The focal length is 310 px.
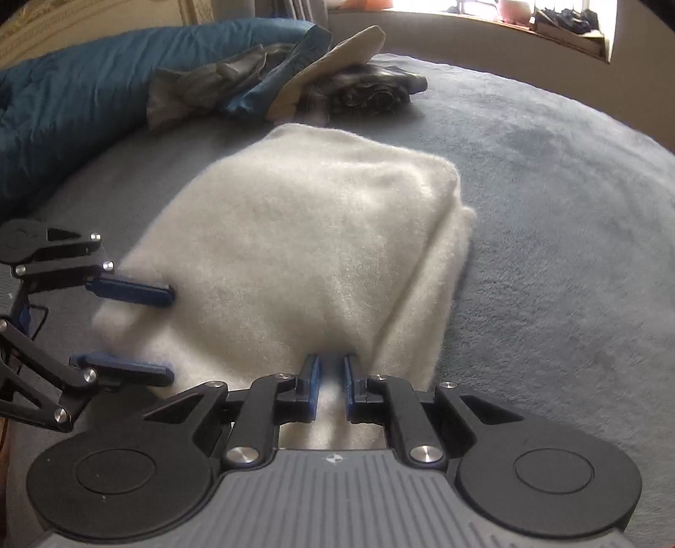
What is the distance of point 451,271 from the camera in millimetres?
169

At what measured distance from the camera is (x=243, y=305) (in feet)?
0.512

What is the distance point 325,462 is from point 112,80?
836 mm

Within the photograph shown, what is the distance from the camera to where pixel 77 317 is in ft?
0.801

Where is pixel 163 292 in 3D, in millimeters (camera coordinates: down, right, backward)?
(2, -105, -174)

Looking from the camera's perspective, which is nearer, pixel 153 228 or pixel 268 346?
pixel 268 346

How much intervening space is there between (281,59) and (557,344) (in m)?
0.662

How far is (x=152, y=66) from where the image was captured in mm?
518

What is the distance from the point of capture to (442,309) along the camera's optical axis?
0.161 m

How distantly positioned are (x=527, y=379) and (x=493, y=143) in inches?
12.87

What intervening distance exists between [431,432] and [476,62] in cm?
155.8

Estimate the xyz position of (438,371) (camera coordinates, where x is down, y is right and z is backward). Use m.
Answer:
(0.051, 0.064, -0.182)

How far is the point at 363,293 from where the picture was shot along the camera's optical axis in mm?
148

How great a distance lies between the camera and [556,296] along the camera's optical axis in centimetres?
20.0

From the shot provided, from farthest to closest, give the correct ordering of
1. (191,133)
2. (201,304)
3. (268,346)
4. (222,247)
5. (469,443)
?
(191,133)
(222,247)
(201,304)
(268,346)
(469,443)

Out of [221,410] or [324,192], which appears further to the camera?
[324,192]

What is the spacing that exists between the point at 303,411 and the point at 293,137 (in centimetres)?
27.9

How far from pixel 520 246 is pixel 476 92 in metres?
0.463

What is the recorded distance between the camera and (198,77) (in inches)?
18.97

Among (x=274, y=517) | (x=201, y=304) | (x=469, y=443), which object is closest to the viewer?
(x=274, y=517)

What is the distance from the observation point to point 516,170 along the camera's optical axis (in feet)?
1.009

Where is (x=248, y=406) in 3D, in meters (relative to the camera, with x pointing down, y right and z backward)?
(0.031, -0.023, -0.077)

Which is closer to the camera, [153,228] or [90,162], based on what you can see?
[153,228]
